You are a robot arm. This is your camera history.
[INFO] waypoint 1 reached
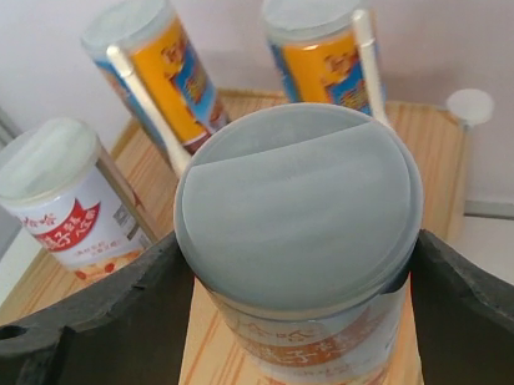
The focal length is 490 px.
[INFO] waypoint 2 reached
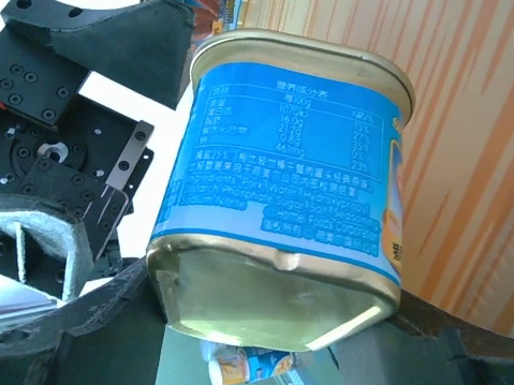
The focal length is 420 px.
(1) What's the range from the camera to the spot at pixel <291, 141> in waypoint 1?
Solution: roughly 13.3 centimeters
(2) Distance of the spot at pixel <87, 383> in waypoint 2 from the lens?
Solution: roughly 6.9 centimeters
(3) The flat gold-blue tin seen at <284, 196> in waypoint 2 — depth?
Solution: roughly 9.0 centimeters
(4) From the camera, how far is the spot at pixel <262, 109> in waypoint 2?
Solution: roughly 9.8 centimeters
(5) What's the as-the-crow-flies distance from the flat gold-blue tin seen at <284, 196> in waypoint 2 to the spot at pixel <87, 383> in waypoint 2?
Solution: roughly 5.1 centimeters
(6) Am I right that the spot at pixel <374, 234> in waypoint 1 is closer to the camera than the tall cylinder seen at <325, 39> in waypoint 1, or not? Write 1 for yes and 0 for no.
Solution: 1
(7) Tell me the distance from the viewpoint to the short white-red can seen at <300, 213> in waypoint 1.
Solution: roughly 12.1 centimeters
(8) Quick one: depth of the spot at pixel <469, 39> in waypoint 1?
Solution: roughly 47.8 centimeters
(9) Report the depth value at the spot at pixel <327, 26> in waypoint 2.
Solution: roughly 17.5 centimeters
